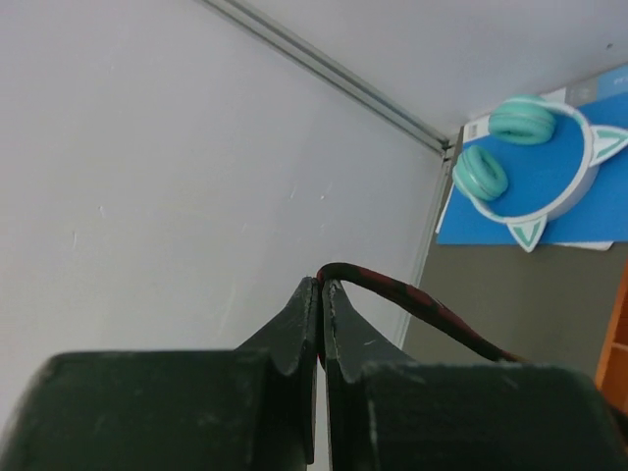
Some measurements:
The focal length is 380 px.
The range from the camera to the spot at pixel 417,191 is 79 cm.
The spot at pixel 551,144 and the spot at pixel 130,185 sit about 61 cm from each other.
From where the picture was taken, the spot at pixel 551,144 is about 54 cm away.
In camera coordinates, the spot at pixel 558,30 has a depth of 49 cm.
The estimated depth of the spot at pixel 130,185 from the camera is 56 cm.
